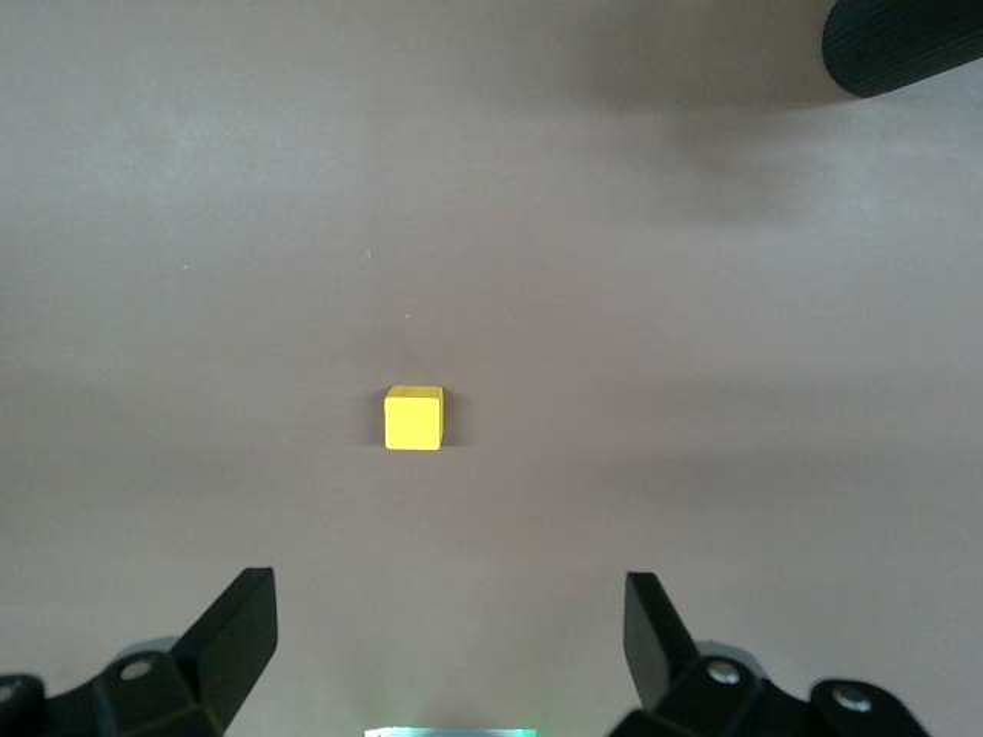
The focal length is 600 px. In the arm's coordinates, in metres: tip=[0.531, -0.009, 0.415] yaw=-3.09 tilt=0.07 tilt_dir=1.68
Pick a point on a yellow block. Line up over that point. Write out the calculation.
Yellow block: pixel (412, 419)
Going straight down, the gripper lands at: (478, 352)
Offset right in the picture ≈ -0.059 m
Offset up in the picture ≈ -0.053 m
Picture right, in the arm's axes = (cos(yaw), sin(yaw)) = (cos(-3.09), sin(-3.09)) = (-0.999, -0.052)
Picture up, in the arm's axes = (-sin(yaw), cos(yaw)) = (0.052, -0.999)
Move = offset right × picture right + offset up × picture up = -0.059 × (-0.999, -0.052) + (-0.053) × (0.052, -0.999) = (0.056, 0.056) m
Target = tip + move = (0.531, -0.009) + (0.056, 0.056) = (0.587, 0.047) m
Distance to move = √(0.056² + 0.056²) = 0.079 m
Lined up before moving (within 0.02 m)? 0.079 ≥ 0.02, so no
